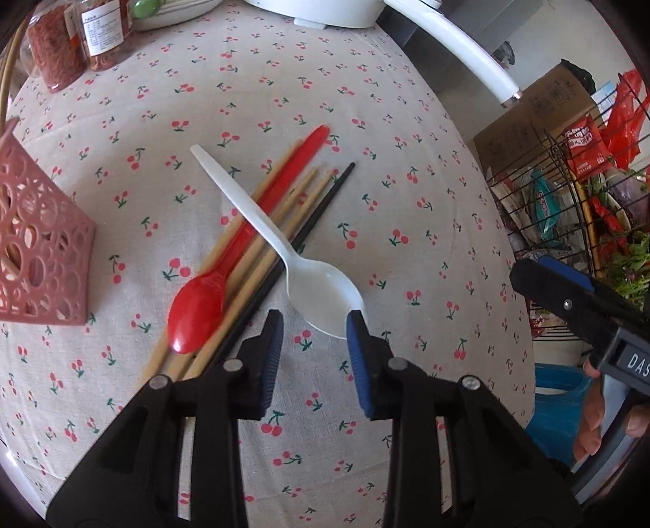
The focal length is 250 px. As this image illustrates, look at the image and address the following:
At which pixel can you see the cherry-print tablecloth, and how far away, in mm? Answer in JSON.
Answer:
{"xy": [406, 183], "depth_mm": 196}

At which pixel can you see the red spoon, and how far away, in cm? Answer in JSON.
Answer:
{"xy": [199, 309], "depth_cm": 11.5}

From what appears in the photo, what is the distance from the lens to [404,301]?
166 millimetres

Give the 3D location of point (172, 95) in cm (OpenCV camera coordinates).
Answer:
(-11.7, -13.3, 15.1)

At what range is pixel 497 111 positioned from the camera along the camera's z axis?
115.1 cm

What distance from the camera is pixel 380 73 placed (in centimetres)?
23.5

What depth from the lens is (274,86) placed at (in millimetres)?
183

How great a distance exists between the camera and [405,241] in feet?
0.59

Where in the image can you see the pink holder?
(45, 260)

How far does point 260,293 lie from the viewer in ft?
0.45

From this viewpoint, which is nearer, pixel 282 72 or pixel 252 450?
pixel 252 450

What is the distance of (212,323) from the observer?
0.12 m

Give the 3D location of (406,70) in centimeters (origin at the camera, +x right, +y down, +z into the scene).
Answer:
(12.7, -25.6, 25.7)

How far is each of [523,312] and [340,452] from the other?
0.816ft

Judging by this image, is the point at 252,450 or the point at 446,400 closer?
the point at 446,400

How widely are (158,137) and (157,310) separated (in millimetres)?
121

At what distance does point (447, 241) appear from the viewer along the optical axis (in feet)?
0.63

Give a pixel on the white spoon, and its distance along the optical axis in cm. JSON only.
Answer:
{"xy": [321, 291], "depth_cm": 14.3}

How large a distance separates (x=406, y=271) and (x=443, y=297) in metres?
0.04

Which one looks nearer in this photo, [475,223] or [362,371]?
[362,371]
